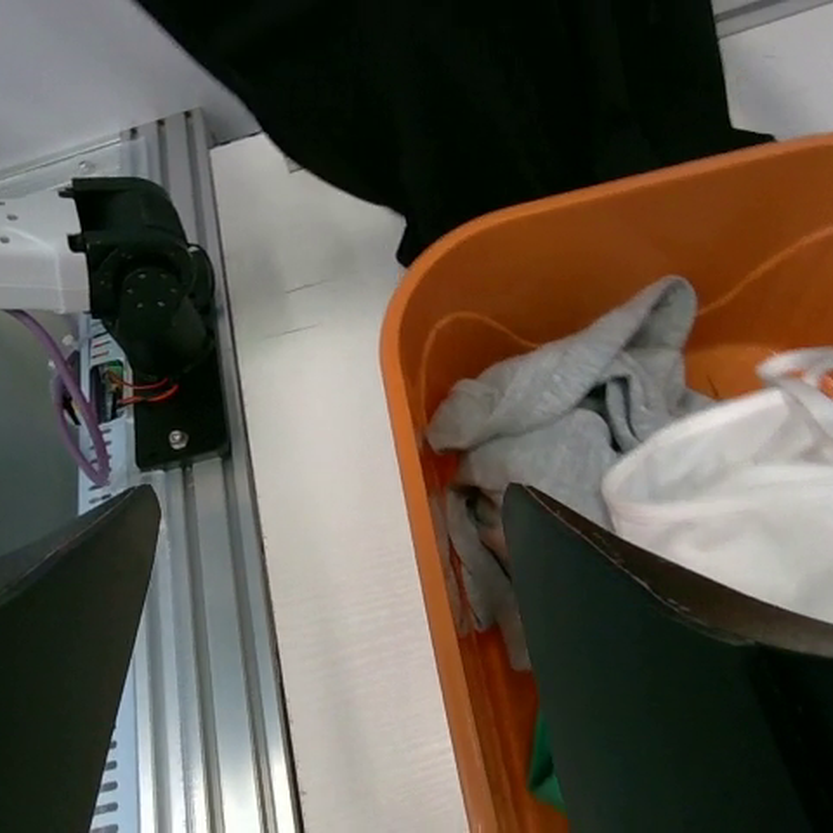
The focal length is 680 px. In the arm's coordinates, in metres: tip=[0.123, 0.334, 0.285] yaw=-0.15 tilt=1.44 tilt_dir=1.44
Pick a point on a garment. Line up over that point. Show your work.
Garment: pixel (448, 111)
Spot straight below the gripper: (428, 706)
Error right in the picture ≈ 0.047 m
Error up in the picture ≈ 0.273 m
Picture right, in the arm's axes = (cos(yaw), sin(yaw)) = (cos(-0.15), sin(-0.15)) = (0.989, -0.149)
Picture up, in the arm's axes = (-sin(yaw), cos(yaw)) = (0.149, 0.989)
Move = error right × picture right + error up × picture up = 0.047 × (0.989, -0.149) + 0.273 × (0.149, 0.989) = (0.087, 0.263) m
Target = tip + move = (0.123, 0.334) + (0.087, 0.263) = (0.210, 0.597) m
Distance to move = √(0.087² + 0.263²) = 0.277 m
Lined up before moving (within 0.02 m)? 0.277 ≥ 0.02, so no
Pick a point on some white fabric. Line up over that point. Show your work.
White fabric: pixel (757, 493)
Spot straight below the gripper: (428, 706)
Error right in the picture ≈ 0.132 m
Error up in the picture ≈ 0.040 m
Picture right, in the arm's axes = (cos(yaw), sin(yaw)) = (cos(-0.15), sin(-0.15)) = (0.989, -0.149)
Picture up, in the arm's axes = (-sin(yaw), cos(yaw)) = (0.149, 0.989)
Move = error right × picture right + error up × picture up = 0.132 × (0.989, -0.149) + 0.040 × (0.149, 0.989) = (0.137, 0.020) m
Target = tip + move = (0.123, 0.334) + (0.137, 0.020) = (0.260, 0.354) m
Distance to move = √(0.137² + 0.020²) = 0.138 m
Lined up before moving (within 0.02 m)? 0.138 ≥ 0.02, so no
